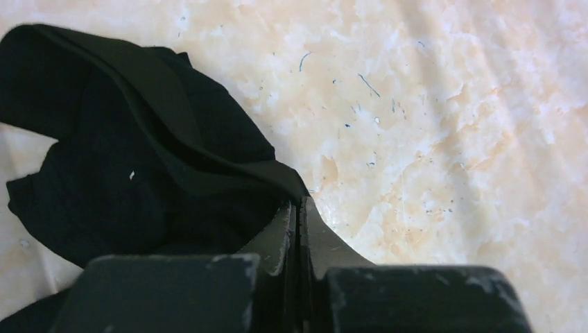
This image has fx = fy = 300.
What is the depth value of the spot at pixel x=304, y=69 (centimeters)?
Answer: 22.4 centimeters
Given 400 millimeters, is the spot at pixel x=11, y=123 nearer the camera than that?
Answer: yes
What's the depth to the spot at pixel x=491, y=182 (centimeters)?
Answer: 25.4 centimeters
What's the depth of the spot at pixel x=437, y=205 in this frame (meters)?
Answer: 0.238 meters
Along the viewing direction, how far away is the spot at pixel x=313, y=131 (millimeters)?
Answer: 220 millimeters
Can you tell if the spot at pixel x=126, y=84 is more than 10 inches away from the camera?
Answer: no
